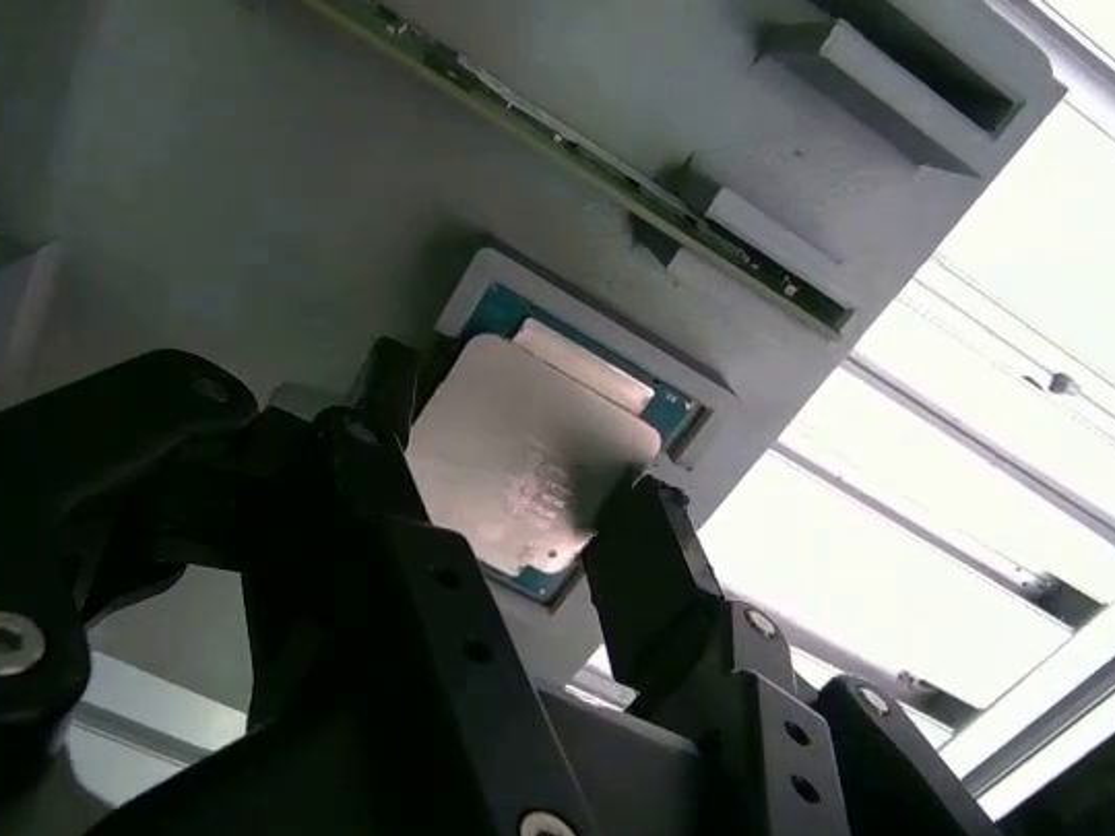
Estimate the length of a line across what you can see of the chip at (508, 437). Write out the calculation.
Physical size ≈ 4.0 cm
Opposite edges: (433, 392), (606, 497)
Size in pixels = √((606 − 433)² + (497 − 392)²) = 202 px
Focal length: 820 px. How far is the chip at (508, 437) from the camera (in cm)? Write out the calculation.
Distance = focal length × physical size ÷ size in pixels = 820 × 4.0 ÷ 202 = 16.2 cm
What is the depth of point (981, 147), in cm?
12.1
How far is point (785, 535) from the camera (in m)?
0.191
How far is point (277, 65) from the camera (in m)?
0.138
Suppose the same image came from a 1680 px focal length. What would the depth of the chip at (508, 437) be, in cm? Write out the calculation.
Distance = focal length × physical size ÷ size in pixels = 1680 × 4.0 ÷ 202 = 33.3 cm
